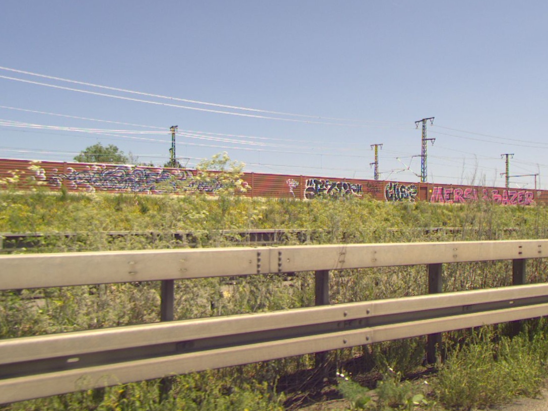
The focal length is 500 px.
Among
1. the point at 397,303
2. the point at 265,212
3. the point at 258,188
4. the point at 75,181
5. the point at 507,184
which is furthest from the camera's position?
the point at 507,184

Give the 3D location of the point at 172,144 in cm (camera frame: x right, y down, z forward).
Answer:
(-1516, -872, 7355)

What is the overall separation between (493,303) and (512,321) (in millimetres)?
546

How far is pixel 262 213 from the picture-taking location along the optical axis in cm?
3773

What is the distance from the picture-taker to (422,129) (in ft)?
218

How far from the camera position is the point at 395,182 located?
51086 millimetres

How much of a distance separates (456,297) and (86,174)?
3454cm

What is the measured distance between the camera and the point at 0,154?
32.4 metres

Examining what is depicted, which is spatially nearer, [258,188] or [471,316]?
[471,316]

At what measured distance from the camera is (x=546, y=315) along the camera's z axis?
5.34 meters

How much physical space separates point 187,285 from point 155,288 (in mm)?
311

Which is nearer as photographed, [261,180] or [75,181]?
[75,181]

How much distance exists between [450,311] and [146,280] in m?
2.62

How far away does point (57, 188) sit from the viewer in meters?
34.3

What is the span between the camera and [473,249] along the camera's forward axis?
479cm

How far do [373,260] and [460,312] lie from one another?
98cm

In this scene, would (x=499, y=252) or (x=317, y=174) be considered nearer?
(x=499, y=252)

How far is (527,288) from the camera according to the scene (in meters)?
4.87

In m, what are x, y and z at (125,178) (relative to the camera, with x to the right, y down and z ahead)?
(-11.09, -1.95, 36.74)

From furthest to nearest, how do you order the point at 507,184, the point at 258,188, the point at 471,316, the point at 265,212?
the point at 507,184 > the point at 258,188 > the point at 265,212 > the point at 471,316

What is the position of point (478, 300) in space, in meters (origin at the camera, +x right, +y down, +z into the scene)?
(1.87, 0.83, 4.58)

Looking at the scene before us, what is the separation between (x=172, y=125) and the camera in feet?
241

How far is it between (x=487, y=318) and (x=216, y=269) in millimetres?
2632
